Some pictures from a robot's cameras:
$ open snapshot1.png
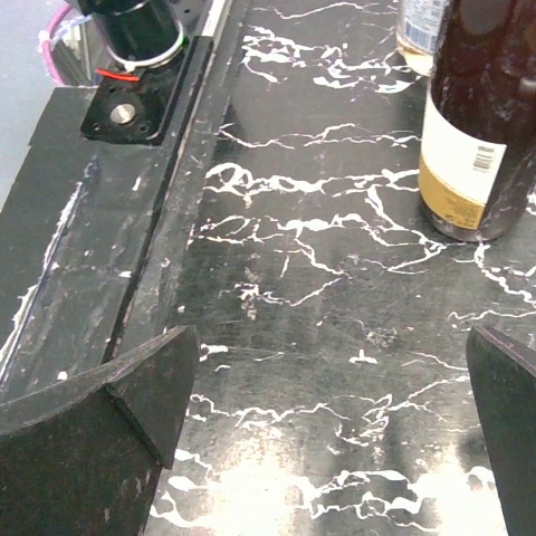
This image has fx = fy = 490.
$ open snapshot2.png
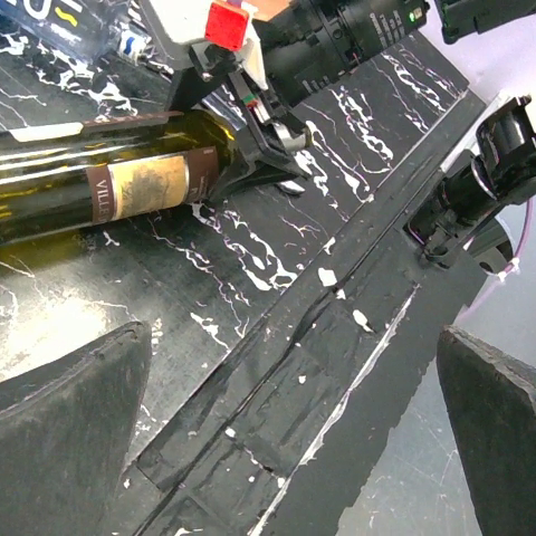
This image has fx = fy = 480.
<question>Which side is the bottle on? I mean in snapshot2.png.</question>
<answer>Left.</answer>
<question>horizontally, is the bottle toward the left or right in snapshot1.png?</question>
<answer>Right.</answer>
